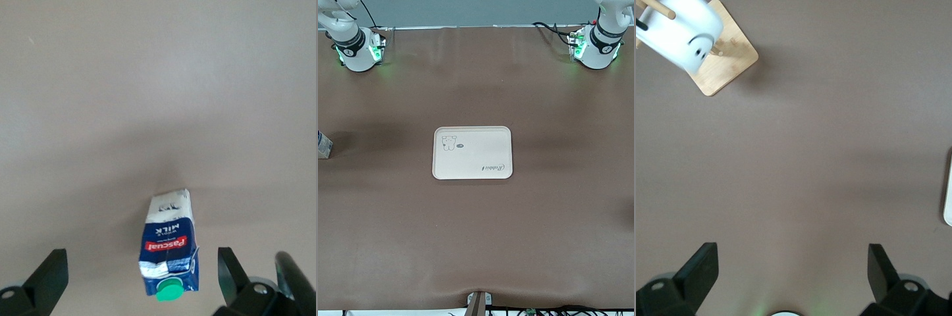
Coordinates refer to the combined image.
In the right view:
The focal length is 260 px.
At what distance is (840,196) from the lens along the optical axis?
0.648m

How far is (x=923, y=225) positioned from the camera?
2.120 feet

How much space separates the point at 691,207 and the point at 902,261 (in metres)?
0.578

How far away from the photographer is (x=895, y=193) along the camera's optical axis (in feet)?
2.092

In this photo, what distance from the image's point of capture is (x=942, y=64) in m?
0.583

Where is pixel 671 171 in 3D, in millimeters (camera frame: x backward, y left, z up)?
(-666, 311, -35)

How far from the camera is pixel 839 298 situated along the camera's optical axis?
0.693 m

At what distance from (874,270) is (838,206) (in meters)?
0.527

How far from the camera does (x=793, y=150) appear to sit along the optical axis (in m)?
0.638

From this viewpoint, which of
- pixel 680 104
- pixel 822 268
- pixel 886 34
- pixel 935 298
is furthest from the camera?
pixel 822 268

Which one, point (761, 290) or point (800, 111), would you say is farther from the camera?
point (761, 290)

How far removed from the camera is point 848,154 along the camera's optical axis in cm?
63.0

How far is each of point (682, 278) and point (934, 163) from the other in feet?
2.121

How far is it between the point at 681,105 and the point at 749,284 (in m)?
0.503

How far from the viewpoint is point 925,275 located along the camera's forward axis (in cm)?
66.7

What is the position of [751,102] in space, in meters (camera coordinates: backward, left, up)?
(-0.626, 0.103, 0.135)

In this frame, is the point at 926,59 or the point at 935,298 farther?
the point at 926,59
